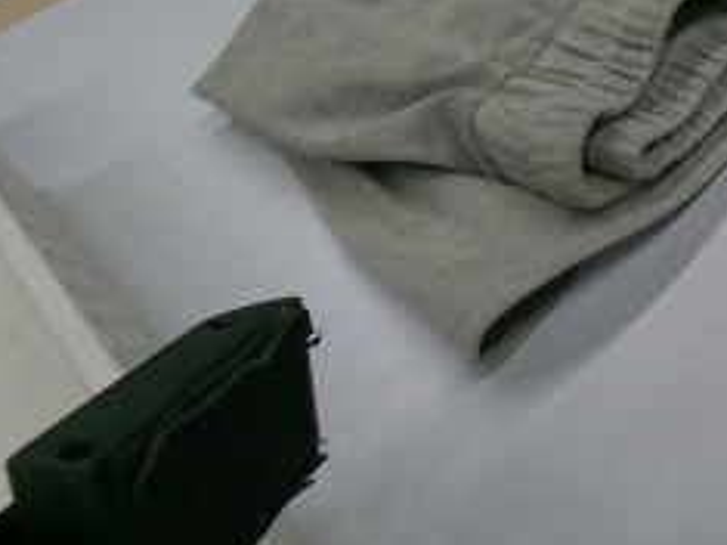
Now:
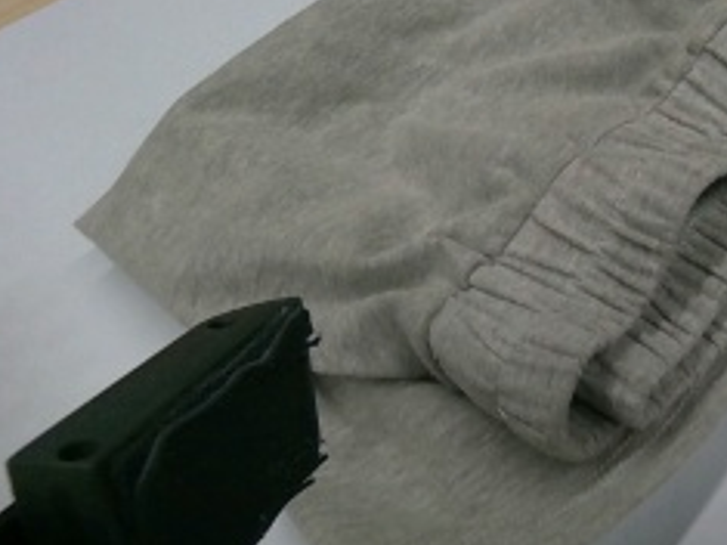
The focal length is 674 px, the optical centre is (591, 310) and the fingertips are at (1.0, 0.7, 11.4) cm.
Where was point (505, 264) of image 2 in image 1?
[531, 75]
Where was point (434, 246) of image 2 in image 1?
[477, 65]
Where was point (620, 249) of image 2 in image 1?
[620, 52]
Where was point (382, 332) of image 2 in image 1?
[438, 126]
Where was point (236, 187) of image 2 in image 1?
[319, 41]
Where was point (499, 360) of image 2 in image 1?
[528, 126]
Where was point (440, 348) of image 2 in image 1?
[483, 128]
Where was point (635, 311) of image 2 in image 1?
[633, 93]
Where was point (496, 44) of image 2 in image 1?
out of view
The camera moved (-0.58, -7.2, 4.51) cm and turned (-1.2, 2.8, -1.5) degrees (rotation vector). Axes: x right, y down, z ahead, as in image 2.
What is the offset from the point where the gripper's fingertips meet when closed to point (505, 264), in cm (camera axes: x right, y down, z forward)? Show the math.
Match in image 1: (531, 75)
Lens distortion: small
Without the rotation = (531, 75) rotated by (1.2, -2.8, 1.5) degrees = (504, 56)
Disparity in y = 56 - 264 = -208 px
Pixels from centre = 56 - 310 = -254 px
Depth = (focal length * move down - pixels from centre * move ahead) / disparity = (674 * (-7.2) - (-254) * 4.51) / (-208) = (-4852.8 - (-1145.54)) / (-208) = -3707.26 / (-208) = 17.8 cm
Right of the camera = (x - centre x) * depth / focal length = (505 - 591) * 17.8 / 674 = -2.3 cm
Down from the camera = (y - centre y) * depth / focal length = (264 - 310) * 17.8 / 674 = -1.2 cm
Offset = (right, down, depth) - fingertips = (-2.3, -1.2, 17.8) - (1.0, 0.7, 11.4) = (-3.3, -1.9, 6.4) cm
Between the fingers? no
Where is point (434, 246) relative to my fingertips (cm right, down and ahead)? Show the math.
Match in image 1: (477, 65)
Lens distortion: small
Without the rotation = (477, 65) rotated by (1.2, -2.8, 1.5) degrees = (449, 43)
Disparity in y = 43 - 246 = -203 px
Pixels from centre = 43 - 310 = -267 px
Depth = (focal length * move down - pixels from centre * move ahead) / disparity = (674 * (-7.2) - (-267) * 4.51) / (-203) = (-4852.8 - (-1204.17)) / (-203) = -3648.63 / (-203) = 18.0 cm
Right of the camera = (x - centre x) * depth / focal length = (434 - 591) * 18.0 / 674 = -4.2 cm
Down from the camera = (y - centre y) * depth / focal length = (246 - 310) * 18.0 / 674 = -1.7 cm
Offset = (right, down, depth) - fingertips = (-4.2, -1.7, 18.0) - (1.0, 0.7, 11.4) = (-5.2, -2.4, 6.6) cm
Between the fingers? no
